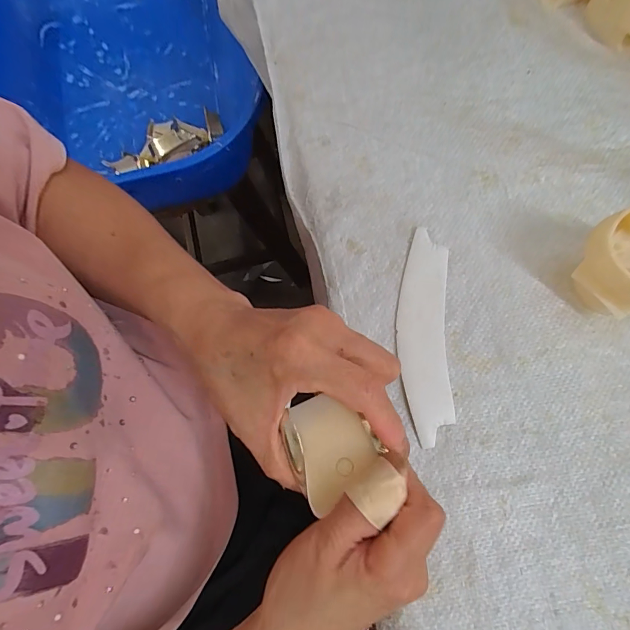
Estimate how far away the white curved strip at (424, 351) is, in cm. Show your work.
Opposite edges: (418, 227), (429, 448)
Actual span: about 15.9 cm
Span in the image = sqrt((429 - 418)^2 + (448 - 227)^2) = 221 px
Focal length: about 390 px
Depth = focal length * actual span / span in the image = 390 * 15.9 / 221 = 28.1 cm
